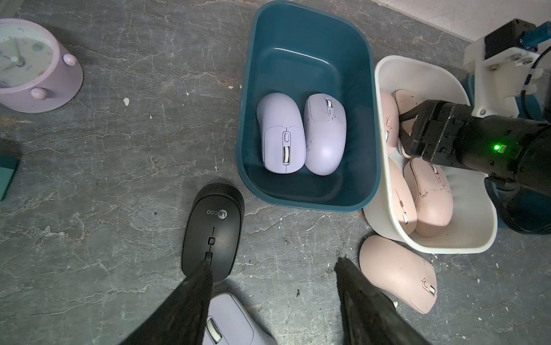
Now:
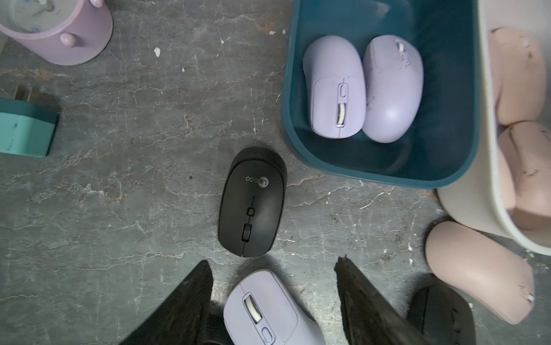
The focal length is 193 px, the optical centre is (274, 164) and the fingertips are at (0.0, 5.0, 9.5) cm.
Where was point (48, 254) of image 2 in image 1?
out of view
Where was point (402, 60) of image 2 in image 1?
[329, 114]
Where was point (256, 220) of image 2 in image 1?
[216, 248]
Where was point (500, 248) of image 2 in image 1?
[409, 253]
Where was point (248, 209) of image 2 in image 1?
[209, 238]
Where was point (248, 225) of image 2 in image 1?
[209, 253]
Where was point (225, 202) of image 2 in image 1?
[188, 234]
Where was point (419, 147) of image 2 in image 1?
[348, 178]
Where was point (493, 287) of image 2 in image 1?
[405, 285]
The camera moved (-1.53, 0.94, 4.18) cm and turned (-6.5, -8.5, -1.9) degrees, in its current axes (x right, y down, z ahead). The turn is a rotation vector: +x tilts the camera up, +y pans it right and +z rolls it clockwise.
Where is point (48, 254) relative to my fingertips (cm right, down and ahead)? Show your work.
Same point in image 1: out of view, so can't triangulate
Depth by eye: about 18.2 cm
Right of the camera: about -21.3 cm
Down from the camera: about 7.9 cm
Offset = (right, down, depth) - fingertips = (-21.3, 7.9, 18.2) - (0.0, 5.0, 9.5) = (-21.3, 2.9, 8.7) cm
Between the fingers? no
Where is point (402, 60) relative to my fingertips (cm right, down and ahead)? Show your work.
Same point in image 1: (329, 114)
Lens distortion: small
With the camera's turn undone = (329, 114) rotated by (6.5, 8.5, 1.9) degrees = (367, 89)
Shift in x = 367 - 402 = -35 px
Pixels from centre = 367 - 274 = 93 px
Depth = (focal length * move right - pixels from centre * move ahead) / shift = (193 * (-1.53) - 93 * 4.18) / (-35) = (-295.29 - 388.74) / (-35) = -684.03 / (-35) = 19.5 cm
Right of the camera: about 12.9 cm
Down from the camera: about -9.8 cm
Offset = (right, down, depth) - fingertips = (12.9, -9.8, 19.5) - (0.0, 5.0, 9.5) = (12.9, -14.8, 10.0) cm
Between the fingers? no
